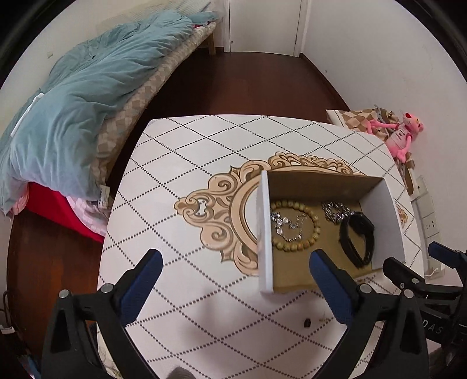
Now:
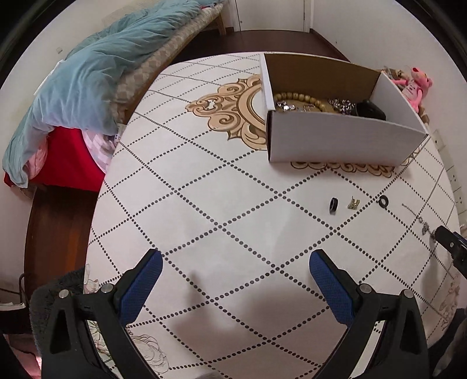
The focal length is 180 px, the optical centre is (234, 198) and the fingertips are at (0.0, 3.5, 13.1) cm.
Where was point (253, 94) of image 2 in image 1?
[246, 196]
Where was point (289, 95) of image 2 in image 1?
[283, 204]
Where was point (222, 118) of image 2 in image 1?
[214, 231]
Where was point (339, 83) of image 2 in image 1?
[335, 188]
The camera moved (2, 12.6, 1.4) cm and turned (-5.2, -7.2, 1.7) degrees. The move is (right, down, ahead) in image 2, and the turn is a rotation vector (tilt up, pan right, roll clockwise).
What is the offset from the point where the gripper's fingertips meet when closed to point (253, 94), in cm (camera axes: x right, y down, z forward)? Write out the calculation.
Match in image 1: (246, 196)
Lens distortion: too large to triangulate
Depth ≈ 23.0 cm
Right of the camera ≈ 2.7 cm
Down from the camera ≈ -15.1 cm
From the fingertips = (right, down, depth) - fingertips = (2.7, -15.1, 23.0) - (0.0, 3.5, 13.1) = (2.7, -18.6, 9.9) cm
If I closed now, would that point be between the fingertips? no
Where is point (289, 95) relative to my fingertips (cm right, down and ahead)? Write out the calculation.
Match in image 1: (283, 204)
Lens distortion: too large to triangulate
Depth ≈ 21.0 cm
Right of the camera ≈ 7.5 cm
Down from the camera ≈ -14.1 cm
From the fingertips = (right, down, depth) - fingertips = (7.5, -14.1, 21.0) - (0.0, 3.5, 13.1) = (7.5, -17.6, 7.9) cm
If I closed now, would that point be between the fingertips? no
